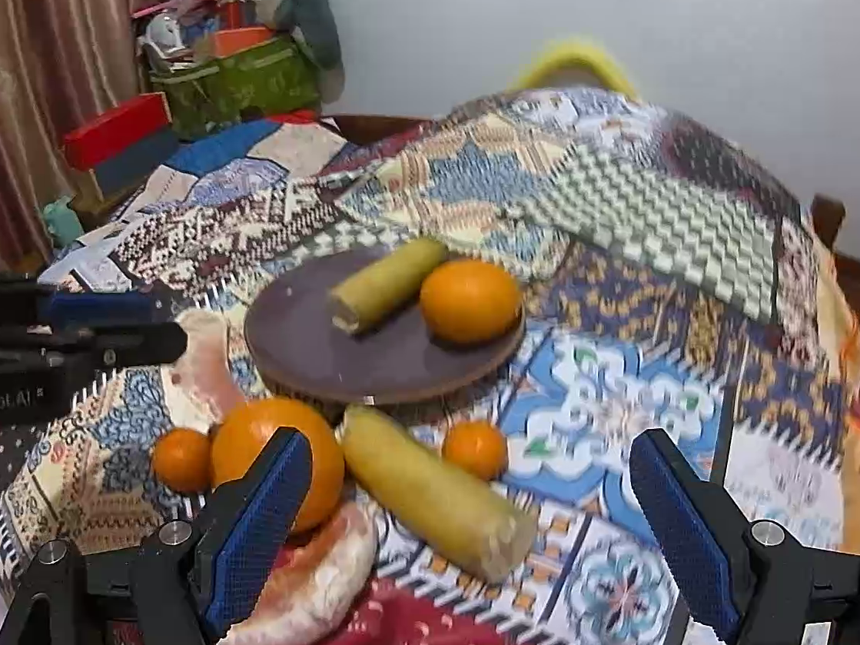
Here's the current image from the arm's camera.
> For grasp planning: is the width of the stubby yellow cylinder fruit near (388, 284) less than 20 mm?
A: No B: Yes
A
> How must the glossy orange near (471, 300) translate in the camera frame (left/right, up/down, forward/back) to arrive where the stubby yellow cylinder fruit near (388, 284) is?
A: 56 mm left / 12 mm up / 33 mm forward B: 56 mm right / 12 mm up / 33 mm forward
A
> Estimate the width of the glossy orange near (471, 300): is it below 50 mm?
A: No B: Yes
A
